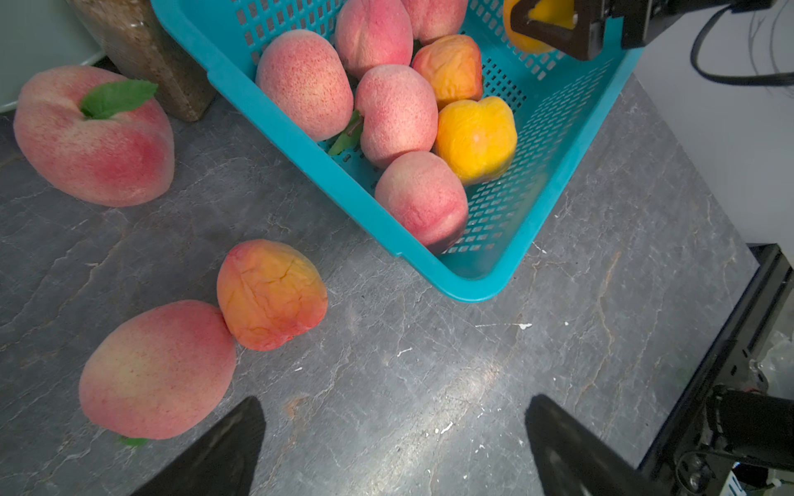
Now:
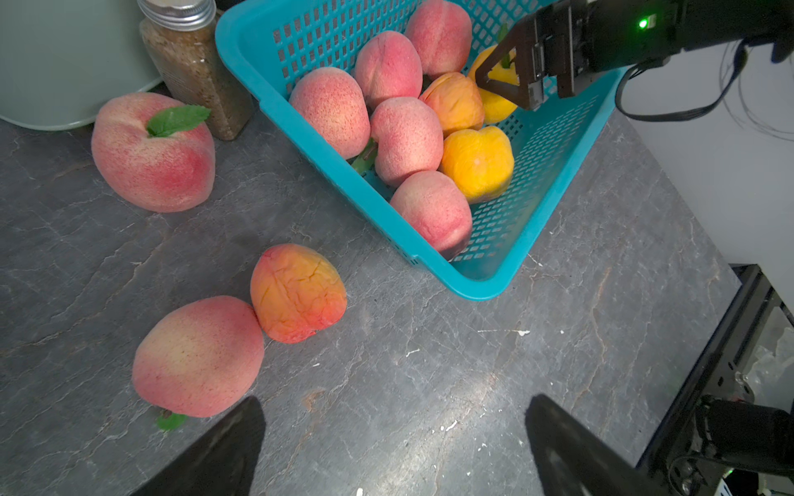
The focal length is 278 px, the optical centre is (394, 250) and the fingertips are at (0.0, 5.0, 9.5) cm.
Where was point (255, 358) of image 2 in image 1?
[223, 370]
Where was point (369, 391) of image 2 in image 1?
[357, 394]
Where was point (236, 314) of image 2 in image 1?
[199, 323]
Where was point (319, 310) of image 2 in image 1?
[293, 315]
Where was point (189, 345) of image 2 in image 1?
[139, 363]
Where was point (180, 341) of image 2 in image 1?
[129, 359]
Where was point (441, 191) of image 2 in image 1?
[432, 171]
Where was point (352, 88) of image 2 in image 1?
[326, 51]
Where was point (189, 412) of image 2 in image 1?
[146, 435]
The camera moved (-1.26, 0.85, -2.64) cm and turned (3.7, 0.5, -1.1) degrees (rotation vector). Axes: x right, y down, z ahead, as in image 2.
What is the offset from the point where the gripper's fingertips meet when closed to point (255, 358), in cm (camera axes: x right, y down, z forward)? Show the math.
Match in image 1: (223, 370)
Lens distortion: small
Without the rotation = (223, 370) rotated by (-3.7, -0.5, 1.1) degrees = (212, 389)
Parallax in x = 212 − 255 = -43 px
Pixels from centre = 212 − 394 = -182 px
Depth = (focal length × move right − pixels from centre × move ahead) / parallax = (278 × (-1.26) − (-182) × (-2.64)) / (-43) = (-350.28 − 480.48) / (-43) = -830.76 / (-43) = 19.3 cm
Right of the camera ≈ -9.6 cm
Down from the camera ≈ 7.0 cm
From the fingertips = (right, down, depth) − fingertips = (-9.6, 7.0, 19.3) − (0.0, 5.0, 9.5) = (-9.6, 2.0, 9.8) cm
Would closing now pinch that exact spot? no
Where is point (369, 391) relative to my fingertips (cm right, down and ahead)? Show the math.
Match in image 1: (357, 394)
Lens distortion: small
Without the rotation = (357, 394) rotated by (-3.7, -0.5, 1.1) degrees = (350, 417)
Parallax in y = 417 − 391 = 26 px
Pixels from centre = 417 − 250 = 167 px
Depth = (focal length × move down − pixels from centre × move ahead) / parallax = (278 × 0.85 − 167 × (-2.64)) / 26 = (236.3 − (-440.88)) / 26 = 677.18 / 26 = 26.0 cm
Right of the camera ≈ -2.3 cm
Down from the camera ≈ 12.3 cm
From the fingertips = (right, down, depth) − fingertips = (-2.3, 12.3, 26.0) − (0.0, 5.0, 9.5) = (-2.3, 7.3, 16.5) cm
Would closing now pinch that exact spot? no
